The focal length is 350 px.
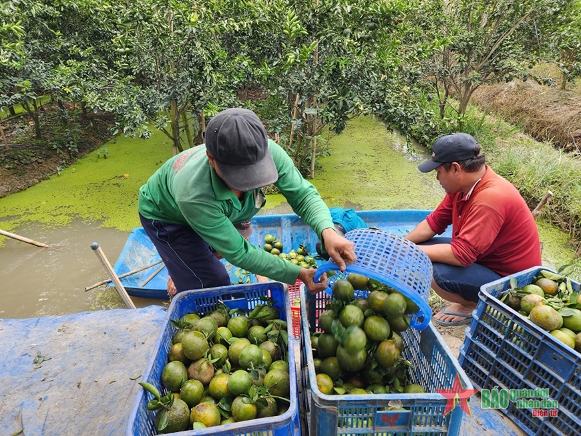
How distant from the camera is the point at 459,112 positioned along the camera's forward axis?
6.80 m

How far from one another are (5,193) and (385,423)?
18.7 ft

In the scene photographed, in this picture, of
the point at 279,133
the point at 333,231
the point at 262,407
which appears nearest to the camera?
the point at 262,407

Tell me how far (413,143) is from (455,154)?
4.87 metres

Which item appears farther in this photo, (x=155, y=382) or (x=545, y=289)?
(x=545, y=289)

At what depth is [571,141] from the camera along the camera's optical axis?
6078 millimetres

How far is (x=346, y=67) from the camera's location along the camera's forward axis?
4000mm

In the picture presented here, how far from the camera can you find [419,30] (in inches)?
234

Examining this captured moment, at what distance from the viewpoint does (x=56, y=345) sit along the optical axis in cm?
222

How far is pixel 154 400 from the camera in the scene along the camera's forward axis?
1.19m

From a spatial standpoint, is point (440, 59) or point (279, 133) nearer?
point (279, 133)

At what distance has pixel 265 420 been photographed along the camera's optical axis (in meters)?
1.09

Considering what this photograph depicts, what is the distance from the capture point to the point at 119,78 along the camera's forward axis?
469cm

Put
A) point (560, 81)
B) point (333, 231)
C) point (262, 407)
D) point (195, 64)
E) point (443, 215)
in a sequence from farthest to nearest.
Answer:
point (560, 81) → point (195, 64) → point (443, 215) → point (333, 231) → point (262, 407)

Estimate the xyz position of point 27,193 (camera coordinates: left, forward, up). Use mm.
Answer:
(3695, 4969, 343)

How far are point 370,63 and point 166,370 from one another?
3.92 metres

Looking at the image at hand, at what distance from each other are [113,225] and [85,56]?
2.48 m

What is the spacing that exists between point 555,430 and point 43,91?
6490 millimetres

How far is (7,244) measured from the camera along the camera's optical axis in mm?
4004

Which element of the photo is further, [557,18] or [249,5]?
[557,18]

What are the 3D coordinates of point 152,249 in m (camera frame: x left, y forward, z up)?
(1.45, 3.72, -0.33)

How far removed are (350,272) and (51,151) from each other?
244 inches

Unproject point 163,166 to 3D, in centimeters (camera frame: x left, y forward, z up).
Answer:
(70, 197, 28)
